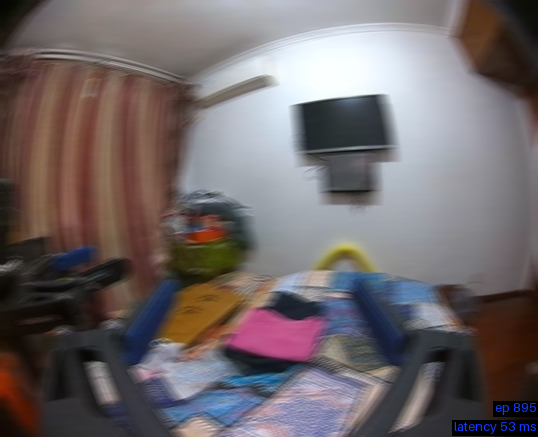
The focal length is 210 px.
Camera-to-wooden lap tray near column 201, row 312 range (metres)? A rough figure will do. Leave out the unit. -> 0.8
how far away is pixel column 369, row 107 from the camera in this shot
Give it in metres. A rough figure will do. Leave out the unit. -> 1.2
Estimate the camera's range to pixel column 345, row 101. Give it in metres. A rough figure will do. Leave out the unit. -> 1.3
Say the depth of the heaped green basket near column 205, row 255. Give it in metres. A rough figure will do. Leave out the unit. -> 1.7
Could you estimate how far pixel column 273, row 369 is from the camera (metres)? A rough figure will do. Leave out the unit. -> 0.4
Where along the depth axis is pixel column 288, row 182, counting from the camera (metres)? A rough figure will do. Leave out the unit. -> 1.7
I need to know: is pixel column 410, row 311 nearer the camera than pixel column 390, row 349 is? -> no
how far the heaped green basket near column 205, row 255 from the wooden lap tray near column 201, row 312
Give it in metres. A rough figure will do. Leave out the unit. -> 0.9
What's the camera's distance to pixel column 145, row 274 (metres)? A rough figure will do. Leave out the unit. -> 1.6
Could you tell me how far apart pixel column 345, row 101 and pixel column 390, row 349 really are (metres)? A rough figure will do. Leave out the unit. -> 1.7
